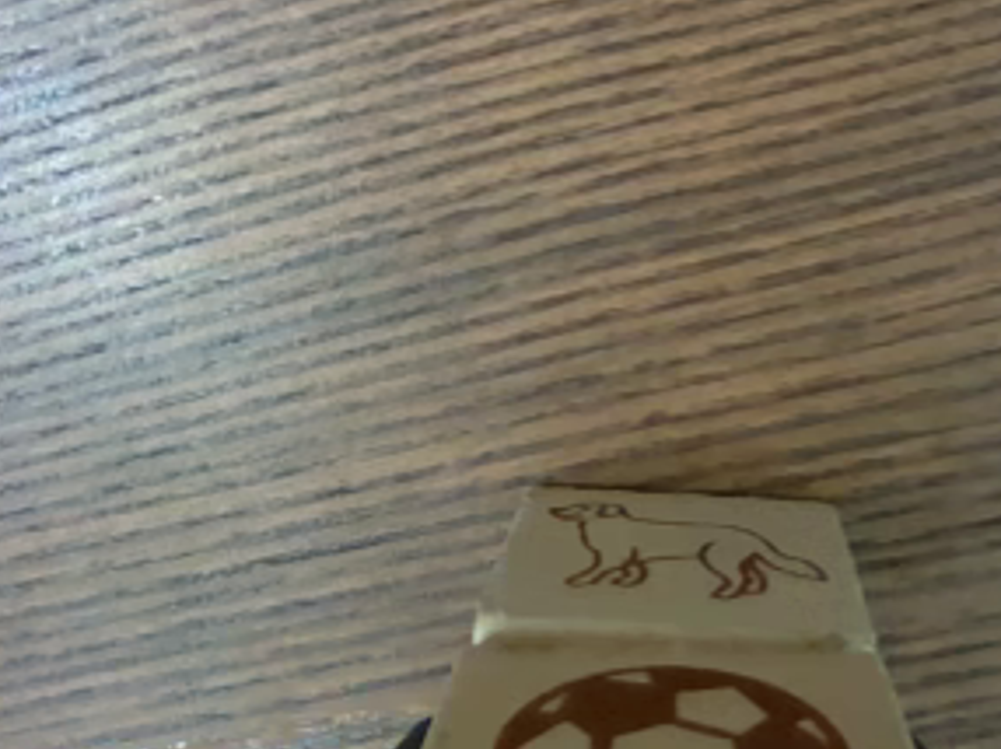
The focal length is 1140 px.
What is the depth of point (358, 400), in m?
0.112
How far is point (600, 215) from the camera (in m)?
0.106
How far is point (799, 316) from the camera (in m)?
0.108
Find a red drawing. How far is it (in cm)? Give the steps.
Location: (631, 540)
Edges: (583, 544), (816, 566)
Size in pixels = √((816 - 583)² + (566 - 544)²) = 234 px
Physical size ≈ 2.1 cm
Distance from the camera = focal length · physical size / size in pixels = 1140 · 2.1 / 234 = 10.2 cm
